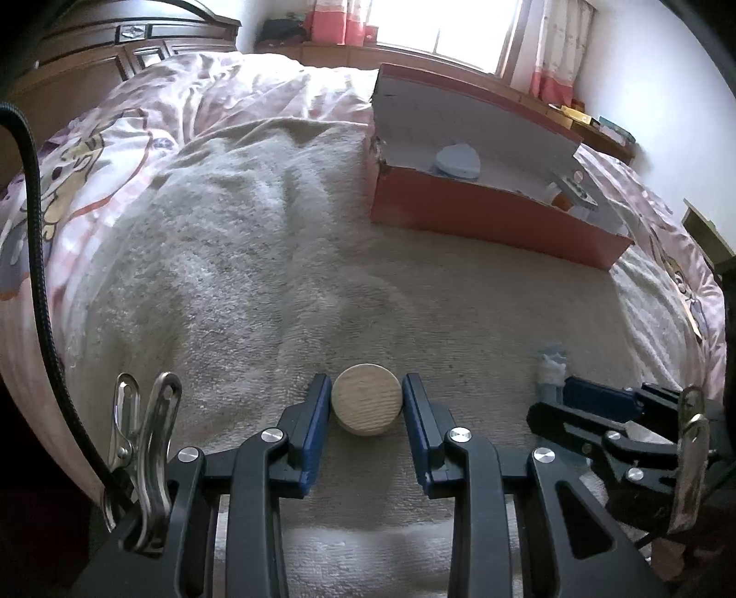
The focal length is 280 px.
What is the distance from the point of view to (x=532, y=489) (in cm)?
5.6

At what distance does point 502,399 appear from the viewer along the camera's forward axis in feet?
0.459

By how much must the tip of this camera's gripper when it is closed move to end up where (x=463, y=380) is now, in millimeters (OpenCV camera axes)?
(51, 4, 13)

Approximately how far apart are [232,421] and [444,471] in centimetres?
9.4

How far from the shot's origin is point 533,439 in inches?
5.06

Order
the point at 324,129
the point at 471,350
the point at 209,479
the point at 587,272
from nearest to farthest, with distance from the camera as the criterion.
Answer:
the point at 209,479 → the point at 471,350 → the point at 587,272 → the point at 324,129

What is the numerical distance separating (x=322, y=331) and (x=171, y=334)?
0.262 ft

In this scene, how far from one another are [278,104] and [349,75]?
0.944 ft

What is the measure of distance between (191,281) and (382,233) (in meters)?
0.128

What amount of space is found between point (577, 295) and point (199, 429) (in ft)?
0.940

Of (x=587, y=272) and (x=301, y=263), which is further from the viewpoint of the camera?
(x=587, y=272)

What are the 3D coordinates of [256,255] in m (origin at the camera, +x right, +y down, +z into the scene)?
(-0.067, -0.032, 0.158)

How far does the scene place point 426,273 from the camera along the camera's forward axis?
0.180 metres

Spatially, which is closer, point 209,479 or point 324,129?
point 209,479

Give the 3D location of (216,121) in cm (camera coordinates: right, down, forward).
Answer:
(-24.9, -30.8, 33.8)

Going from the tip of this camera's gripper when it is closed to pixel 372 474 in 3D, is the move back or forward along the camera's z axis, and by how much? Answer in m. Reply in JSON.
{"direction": "back", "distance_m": 0.020}

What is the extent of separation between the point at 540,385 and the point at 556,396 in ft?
0.043

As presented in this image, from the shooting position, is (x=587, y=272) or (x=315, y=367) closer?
(x=315, y=367)

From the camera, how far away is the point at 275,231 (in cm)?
17.2

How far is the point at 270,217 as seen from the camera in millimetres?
177

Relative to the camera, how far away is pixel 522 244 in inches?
8.21

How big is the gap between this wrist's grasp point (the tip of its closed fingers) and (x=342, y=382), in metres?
0.018

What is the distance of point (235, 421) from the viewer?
0.112 metres

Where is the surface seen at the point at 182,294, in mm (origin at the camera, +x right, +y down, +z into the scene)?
(-98, -8, 126)

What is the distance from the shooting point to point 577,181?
276mm

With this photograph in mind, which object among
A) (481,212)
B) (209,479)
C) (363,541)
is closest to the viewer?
(209,479)

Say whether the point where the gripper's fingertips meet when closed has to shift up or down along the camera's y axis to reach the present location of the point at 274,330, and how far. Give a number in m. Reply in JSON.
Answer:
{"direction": "up", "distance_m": 0.024}
